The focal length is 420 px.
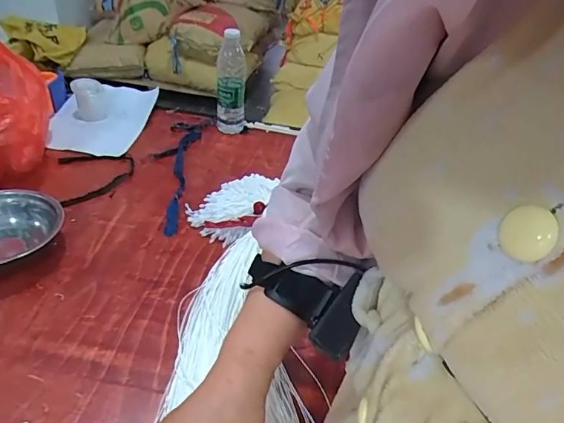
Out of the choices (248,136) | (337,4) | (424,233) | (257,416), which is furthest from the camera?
(337,4)

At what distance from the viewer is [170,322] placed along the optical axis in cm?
53.3

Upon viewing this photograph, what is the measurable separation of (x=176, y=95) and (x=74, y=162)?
1949 millimetres

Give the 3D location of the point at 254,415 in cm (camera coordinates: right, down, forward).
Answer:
(-2.1, 15.5, 32.1)

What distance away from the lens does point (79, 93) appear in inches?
36.42

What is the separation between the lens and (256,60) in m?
2.737

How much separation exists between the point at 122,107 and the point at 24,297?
1.919 ft

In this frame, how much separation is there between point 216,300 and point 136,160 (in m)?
0.435

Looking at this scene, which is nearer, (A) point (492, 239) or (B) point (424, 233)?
(A) point (492, 239)

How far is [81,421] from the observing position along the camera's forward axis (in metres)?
0.430

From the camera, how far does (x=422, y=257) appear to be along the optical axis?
20.1 cm

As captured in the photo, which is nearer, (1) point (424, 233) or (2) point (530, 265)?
(2) point (530, 265)

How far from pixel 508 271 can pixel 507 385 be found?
1.86 inches

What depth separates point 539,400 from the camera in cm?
15.9

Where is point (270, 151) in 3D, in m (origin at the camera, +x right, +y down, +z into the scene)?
(-0.025, -0.129, 0.917)

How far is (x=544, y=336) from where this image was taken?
0.522 feet

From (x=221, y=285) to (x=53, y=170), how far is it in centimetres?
47.1

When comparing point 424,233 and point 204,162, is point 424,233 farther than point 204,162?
No

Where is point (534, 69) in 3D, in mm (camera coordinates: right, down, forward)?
(99, -56, 167)

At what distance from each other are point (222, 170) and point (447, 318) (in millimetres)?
678

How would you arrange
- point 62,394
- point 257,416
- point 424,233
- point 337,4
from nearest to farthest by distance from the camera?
point 424,233 → point 257,416 → point 62,394 → point 337,4

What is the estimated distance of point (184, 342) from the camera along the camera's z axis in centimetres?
50.4

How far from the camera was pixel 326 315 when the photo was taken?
1.139 feet
